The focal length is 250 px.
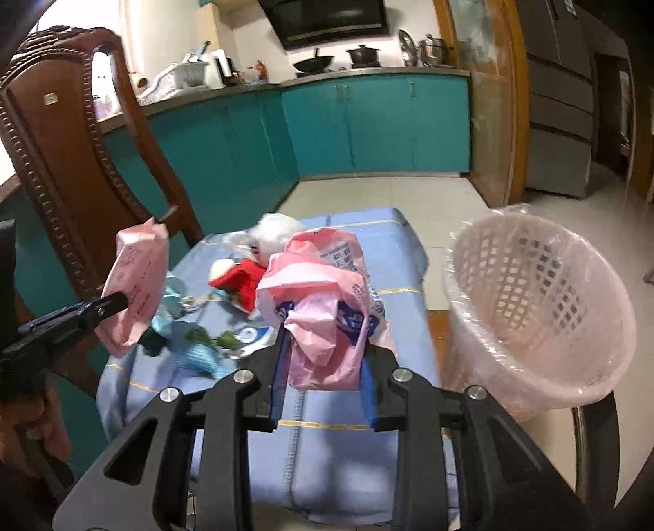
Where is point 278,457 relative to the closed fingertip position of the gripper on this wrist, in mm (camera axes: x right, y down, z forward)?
(-39, 124, 33)

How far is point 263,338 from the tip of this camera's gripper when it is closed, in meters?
0.138

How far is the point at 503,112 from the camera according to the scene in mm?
826

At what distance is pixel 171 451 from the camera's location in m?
0.042

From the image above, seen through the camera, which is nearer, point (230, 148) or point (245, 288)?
point (245, 288)

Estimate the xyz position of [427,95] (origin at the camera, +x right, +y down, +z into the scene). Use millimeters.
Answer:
(664, -1087, 1244)

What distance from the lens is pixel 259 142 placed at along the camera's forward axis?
1248 mm

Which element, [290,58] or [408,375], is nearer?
[408,375]

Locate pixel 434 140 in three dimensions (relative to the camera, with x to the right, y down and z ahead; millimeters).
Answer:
(747, -845, 1434)

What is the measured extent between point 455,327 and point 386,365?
0.159 m

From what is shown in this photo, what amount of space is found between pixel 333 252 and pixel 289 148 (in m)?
1.725

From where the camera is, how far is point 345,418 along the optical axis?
183 mm

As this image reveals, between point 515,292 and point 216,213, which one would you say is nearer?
point 515,292

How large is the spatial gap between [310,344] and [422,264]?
1.433 feet

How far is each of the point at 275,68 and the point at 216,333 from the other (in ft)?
7.457

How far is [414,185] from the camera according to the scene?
1.532 meters

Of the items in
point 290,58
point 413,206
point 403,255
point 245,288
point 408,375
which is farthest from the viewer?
point 290,58

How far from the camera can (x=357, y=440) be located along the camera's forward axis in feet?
0.542

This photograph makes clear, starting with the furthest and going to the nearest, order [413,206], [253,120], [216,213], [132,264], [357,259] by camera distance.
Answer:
[413,206] → [253,120] → [216,213] → [132,264] → [357,259]

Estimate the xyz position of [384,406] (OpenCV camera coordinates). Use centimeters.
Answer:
(1.8, 4.2, 6.4)

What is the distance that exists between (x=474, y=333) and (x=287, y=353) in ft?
0.504

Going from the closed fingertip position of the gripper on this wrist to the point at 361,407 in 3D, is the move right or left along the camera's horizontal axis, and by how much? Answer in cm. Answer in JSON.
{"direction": "right", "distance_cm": 3.1}

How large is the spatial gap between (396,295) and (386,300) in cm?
1.4

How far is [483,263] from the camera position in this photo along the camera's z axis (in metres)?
0.316

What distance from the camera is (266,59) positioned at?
1610 millimetres

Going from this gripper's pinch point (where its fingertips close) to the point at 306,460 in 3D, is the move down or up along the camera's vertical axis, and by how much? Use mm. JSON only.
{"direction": "down", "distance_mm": 121}

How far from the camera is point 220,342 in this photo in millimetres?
250
